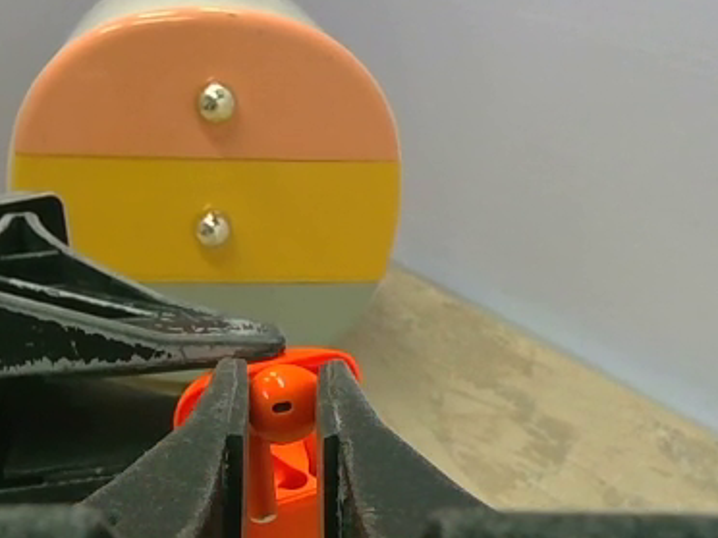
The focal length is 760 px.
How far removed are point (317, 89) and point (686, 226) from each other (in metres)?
0.300

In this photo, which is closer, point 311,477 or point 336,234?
point 311,477

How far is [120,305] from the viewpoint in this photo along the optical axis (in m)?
0.190

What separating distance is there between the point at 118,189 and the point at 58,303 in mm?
250

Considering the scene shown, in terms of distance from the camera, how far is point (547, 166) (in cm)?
62.8

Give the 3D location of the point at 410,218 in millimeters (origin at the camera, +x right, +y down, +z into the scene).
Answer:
(48, -48, 741)

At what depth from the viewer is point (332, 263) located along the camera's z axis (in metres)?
0.470

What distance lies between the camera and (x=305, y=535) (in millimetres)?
166

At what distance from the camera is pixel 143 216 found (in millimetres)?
428

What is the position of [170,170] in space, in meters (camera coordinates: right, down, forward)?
(-0.106, -0.055, 0.419)

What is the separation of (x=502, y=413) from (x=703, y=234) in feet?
0.623

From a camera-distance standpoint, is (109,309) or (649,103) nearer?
(109,309)

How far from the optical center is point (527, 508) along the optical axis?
0.463 m

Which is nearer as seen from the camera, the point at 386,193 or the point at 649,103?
the point at 386,193

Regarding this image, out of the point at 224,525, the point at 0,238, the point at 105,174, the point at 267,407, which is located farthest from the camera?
the point at 105,174

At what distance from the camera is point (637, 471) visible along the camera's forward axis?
19.82 inches

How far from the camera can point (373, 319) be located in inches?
24.86

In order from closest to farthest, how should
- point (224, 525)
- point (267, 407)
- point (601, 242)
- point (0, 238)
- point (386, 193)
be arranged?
point (224, 525) → point (267, 407) → point (0, 238) → point (386, 193) → point (601, 242)

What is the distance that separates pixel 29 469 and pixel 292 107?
0.287m

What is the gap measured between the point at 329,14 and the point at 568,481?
49.2 centimetres

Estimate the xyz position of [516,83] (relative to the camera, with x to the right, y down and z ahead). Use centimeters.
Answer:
(12.5, -14.9, 62.8)

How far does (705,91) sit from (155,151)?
0.367 metres

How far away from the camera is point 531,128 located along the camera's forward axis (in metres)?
0.630
